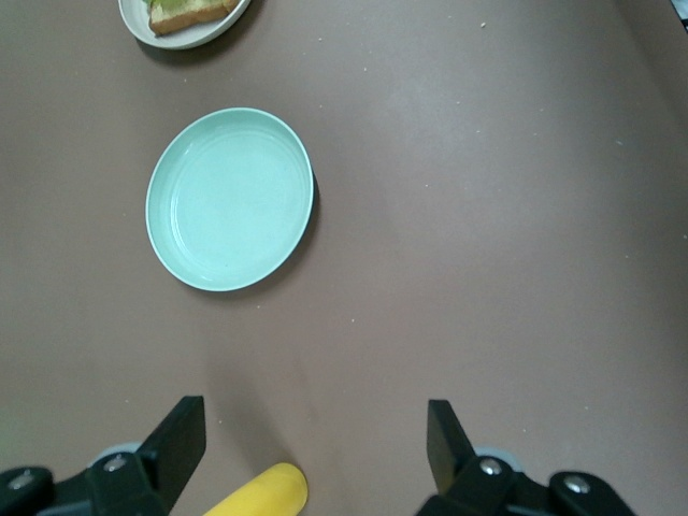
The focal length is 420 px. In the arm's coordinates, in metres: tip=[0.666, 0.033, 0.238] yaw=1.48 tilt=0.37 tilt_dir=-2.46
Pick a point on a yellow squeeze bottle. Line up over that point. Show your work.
Yellow squeeze bottle: at (277, 493)
Where the gripper would land: (400, 358)
Offset right in the picture ≈ -0.103 m
Offset up in the picture ≈ -0.112 m
Picture right, in the arm's axes = (cos(yaw), sin(yaw)) = (cos(1.48), sin(1.48)) = (0.091, 0.996)
Picture up, in the arm's axes = (-sin(yaw), cos(yaw)) = (-0.996, 0.091)
Move = offset right × picture right + offset up × picture up = -0.103 × (0.091, 0.996) + (-0.112) × (-0.996, 0.091) = (0.102, -0.113) m
New position = tip + move = (0.666, 0.033) + (0.102, -0.113) = (0.768, -0.080) m
Distance to move = √(0.102² + (-0.113)²) = 0.152 m
Lined up before moving (within 0.02 m)? 0.152 ≥ 0.02, so no
